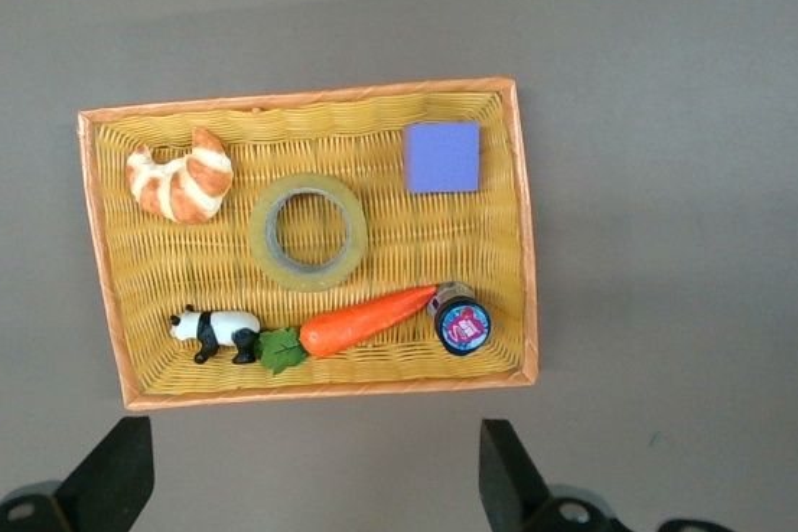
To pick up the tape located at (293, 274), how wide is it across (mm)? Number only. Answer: 110
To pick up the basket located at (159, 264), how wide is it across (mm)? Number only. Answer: 277
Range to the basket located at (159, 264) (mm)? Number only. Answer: 570
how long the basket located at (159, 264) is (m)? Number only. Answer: 0.394
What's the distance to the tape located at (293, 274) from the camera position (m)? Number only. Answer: 0.523
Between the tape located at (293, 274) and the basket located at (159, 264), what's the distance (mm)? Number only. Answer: 150
